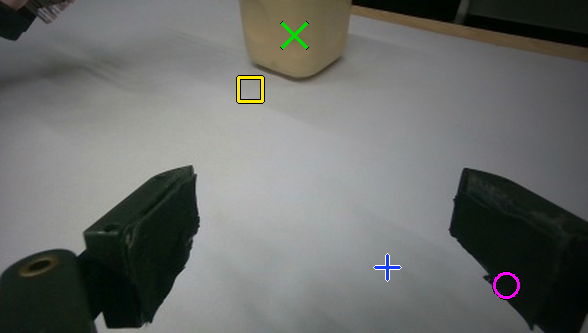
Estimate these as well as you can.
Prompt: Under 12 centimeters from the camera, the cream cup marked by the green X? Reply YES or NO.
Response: NO.

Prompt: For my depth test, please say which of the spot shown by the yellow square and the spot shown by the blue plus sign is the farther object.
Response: The spot shown by the yellow square.

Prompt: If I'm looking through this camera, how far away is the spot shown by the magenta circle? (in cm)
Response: Around 7 centimeters.

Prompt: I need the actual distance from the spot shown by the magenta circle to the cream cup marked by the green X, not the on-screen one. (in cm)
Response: Around 23 centimeters.

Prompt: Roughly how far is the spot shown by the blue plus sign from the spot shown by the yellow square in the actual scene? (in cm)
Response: Around 20 centimeters.

